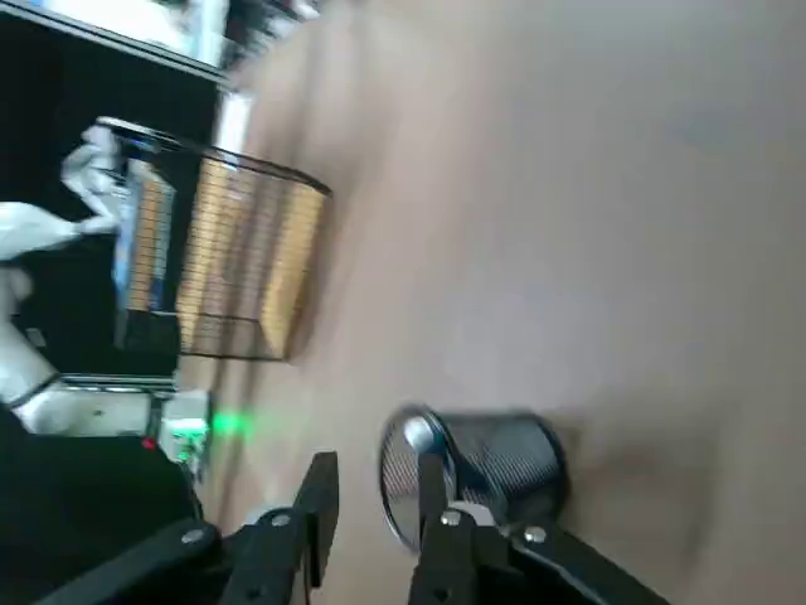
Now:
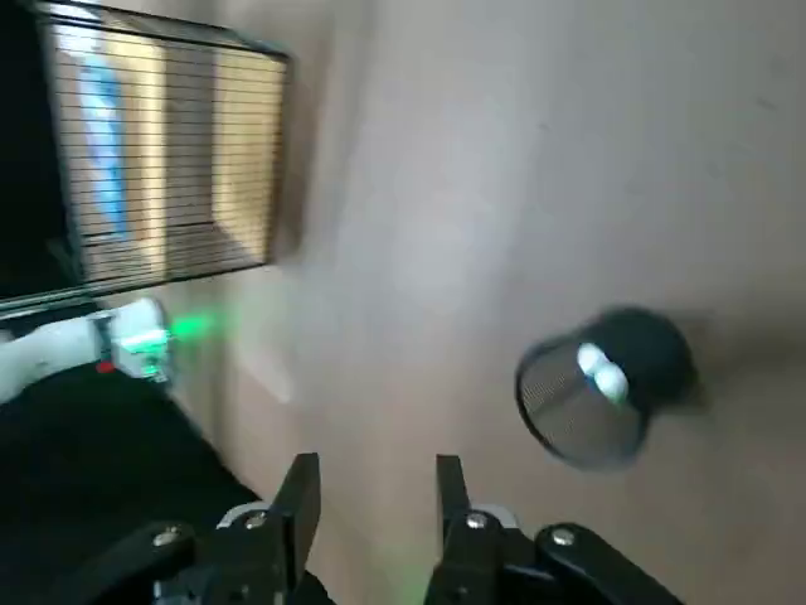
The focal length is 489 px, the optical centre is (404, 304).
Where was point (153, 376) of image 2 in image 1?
[185, 462]
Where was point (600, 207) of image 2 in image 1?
[506, 311]
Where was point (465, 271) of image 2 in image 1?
[410, 371]
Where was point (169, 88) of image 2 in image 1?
[232, 204]
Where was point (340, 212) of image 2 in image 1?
[338, 315]
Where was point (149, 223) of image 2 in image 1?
[191, 305]
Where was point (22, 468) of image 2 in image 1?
[42, 521]
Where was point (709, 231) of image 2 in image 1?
[583, 334]
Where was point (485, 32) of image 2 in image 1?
[443, 168]
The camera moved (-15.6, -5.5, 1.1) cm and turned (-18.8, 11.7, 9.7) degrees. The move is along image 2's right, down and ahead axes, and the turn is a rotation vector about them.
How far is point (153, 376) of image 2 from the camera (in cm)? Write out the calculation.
In image 1: (185, 462)
Lens distortion: small
With the camera's turn undone = (185, 462) rotated by (18.8, -11.7, -9.7) degrees = (90, 349)
Shift in x = 90 - 153 = -63 px
Pixels from centre = 90 - 404 = -314 px
Depth = (focal length * move right - pixels from centre * move ahead) / shift = (489 * (-15.6) - (-314) * 1.1) / (-63) = (-7628.4 - (-345.4)) / (-63) = -7283 / (-63) = 115.6 cm
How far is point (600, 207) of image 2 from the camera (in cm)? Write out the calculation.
In image 1: (506, 311)
Lens distortion: small
With the camera's turn undone = (506, 311) rotated by (18.8, -11.7, -9.7) degrees = (393, 137)
Shift in x = 393 - 600 = -207 px
Pixels from centre = 393 - 404 = -11 px
Depth = (focal length * move right - pixels from centre * move ahead) / shift = (489 * (-15.6) - (-11) * 1.1) / (-207) = (-7628.4 - (-12.1)) / (-207) = -7616.3 / (-207) = 36.8 cm
